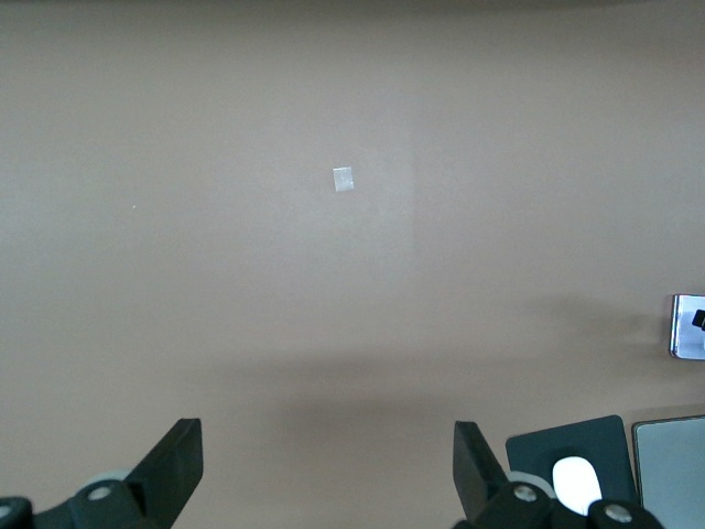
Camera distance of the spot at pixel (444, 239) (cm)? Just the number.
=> 56.4
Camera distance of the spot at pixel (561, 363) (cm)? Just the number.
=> 57.0
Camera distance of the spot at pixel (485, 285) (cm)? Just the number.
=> 56.7
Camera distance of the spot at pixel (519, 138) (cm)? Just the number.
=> 55.9
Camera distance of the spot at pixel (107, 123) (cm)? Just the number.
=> 55.8
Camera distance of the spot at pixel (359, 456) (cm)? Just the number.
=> 57.4
